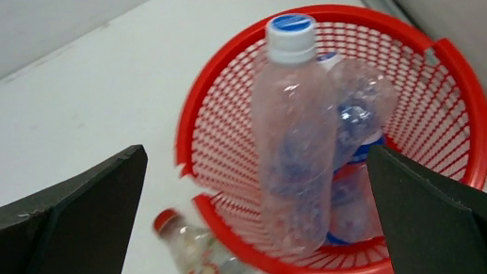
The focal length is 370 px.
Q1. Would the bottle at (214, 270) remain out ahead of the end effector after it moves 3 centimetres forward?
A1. yes

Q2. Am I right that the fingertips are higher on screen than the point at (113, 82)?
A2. no

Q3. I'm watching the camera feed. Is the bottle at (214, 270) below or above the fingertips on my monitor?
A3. below

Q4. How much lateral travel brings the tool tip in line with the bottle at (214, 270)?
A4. left 5.2 centimetres

